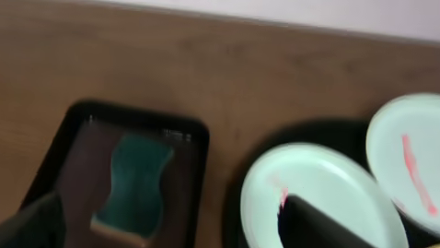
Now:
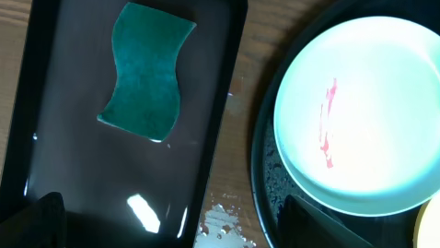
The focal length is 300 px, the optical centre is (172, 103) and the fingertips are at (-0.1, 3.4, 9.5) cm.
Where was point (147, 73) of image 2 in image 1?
[137, 183]
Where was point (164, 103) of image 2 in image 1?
[149, 206]
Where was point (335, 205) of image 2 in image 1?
out of view
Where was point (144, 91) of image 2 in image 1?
[134, 196]
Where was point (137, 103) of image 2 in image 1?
[127, 205]
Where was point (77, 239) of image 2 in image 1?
out of view
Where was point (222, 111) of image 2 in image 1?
[196, 215]
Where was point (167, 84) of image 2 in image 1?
[152, 191]
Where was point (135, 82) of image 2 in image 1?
[127, 189]
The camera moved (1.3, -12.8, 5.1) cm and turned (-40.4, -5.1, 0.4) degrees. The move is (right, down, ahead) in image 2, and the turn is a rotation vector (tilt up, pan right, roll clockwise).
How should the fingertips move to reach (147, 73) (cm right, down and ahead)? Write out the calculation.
Match in image 1: (137, 183)
Lens distortion: small
Corrected for the turn = (137, 183) rotated by (40.4, 5.1, -0.4) degrees = (163, -40)
Disparity in y = -40 - 73 = -113 px
Pixels from centre = -40 - 103 = -143 px
Depth = (focal length * move down - pixels from centre * move ahead) / disparity = (300 * (-12.8) - (-143) * 5.1) / (-113) = (-3840 - (-729.3)) / (-113) = -3110.7 / (-113) = 27.5 cm
Right of the camera = (x - centre x) * depth / focal length = (147 - 172) * 27.5 / 300 = -2.3 cm
Down from the camera = (y - centre y) * depth / focal length = (73 - 103) * 27.5 / 300 = -2.8 cm
Offset = (right, down, depth) - fingertips = (-2.3, -2.8, 27.5) - (-0.1, 3.4, 9.5) = (-2.2, -6.2, 18.0) cm
Is that point where the fingertips would close? no
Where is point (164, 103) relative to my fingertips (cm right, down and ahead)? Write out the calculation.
Match in image 1: (149, 206)
Lens distortion: small
Corrected for the turn = (149, 206) rotated by (40.4, 5.1, -0.4) degrees = (177, -15)
Disparity in y = -15 - 103 = -118 px
Pixels from centre = -15 - 103 = -118 px
Depth = (focal length * move down - pixels from centre * move ahead) / disparity = (300 * (-12.8) - (-118) * 5.1) / (-118) = (-3840 - (-601.8)) / (-118) = -3238.2 / (-118) = 27.4 cm
Right of the camera = (x - centre x) * depth / focal length = (164 - 172) * 27.4 / 300 = -0.7 cm
Down from the camera = (y - centre y) * depth / focal length = (103 - 103) * 27.4 / 300 = 0.0 cm
Offset = (right, down, depth) - fingertips = (-0.7, 0.0, 27.4) - (-0.1, 3.4, 9.5) = (-0.6, -3.4, 17.9) cm
Is that point where the fingertips would close? no
